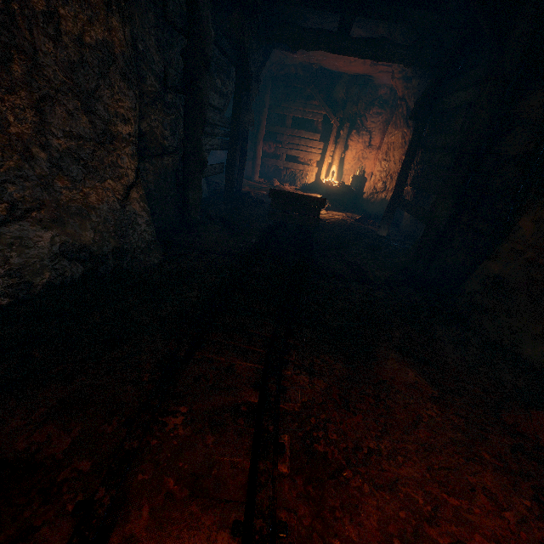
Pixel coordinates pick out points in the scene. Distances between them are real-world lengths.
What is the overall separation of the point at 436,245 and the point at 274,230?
9.54 feet

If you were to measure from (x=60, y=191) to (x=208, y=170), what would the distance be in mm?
3524

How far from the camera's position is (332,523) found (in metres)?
1.41

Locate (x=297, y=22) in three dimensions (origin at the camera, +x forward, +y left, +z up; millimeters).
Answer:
(6648, -634, 6098)

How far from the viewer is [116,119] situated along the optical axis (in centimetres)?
304

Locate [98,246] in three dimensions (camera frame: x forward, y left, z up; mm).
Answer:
(3072, 1963, 293)

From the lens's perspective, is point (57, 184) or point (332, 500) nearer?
point (332, 500)

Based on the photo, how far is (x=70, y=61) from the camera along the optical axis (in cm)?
248

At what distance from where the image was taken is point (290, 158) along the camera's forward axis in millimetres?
12625

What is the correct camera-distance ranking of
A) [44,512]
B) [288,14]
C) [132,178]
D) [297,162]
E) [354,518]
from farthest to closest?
[297,162] → [288,14] → [132,178] → [354,518] → [44,512]

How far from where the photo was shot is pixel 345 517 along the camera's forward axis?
144cm

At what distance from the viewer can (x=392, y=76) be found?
8.45m

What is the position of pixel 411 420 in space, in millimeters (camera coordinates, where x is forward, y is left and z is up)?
(2027, -1042, -1106)

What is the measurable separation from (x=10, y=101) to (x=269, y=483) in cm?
333

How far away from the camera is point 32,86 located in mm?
2287

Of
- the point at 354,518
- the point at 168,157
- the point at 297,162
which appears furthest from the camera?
the point at 297,162

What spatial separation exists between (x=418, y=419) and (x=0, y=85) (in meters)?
4.08

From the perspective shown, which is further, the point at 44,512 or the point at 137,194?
the point at 137,194

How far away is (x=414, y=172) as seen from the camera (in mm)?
7078

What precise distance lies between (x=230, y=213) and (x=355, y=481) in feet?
18.7

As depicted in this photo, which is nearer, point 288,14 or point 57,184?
point 57,184

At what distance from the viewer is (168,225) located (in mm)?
4781

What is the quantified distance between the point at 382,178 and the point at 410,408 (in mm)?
8862
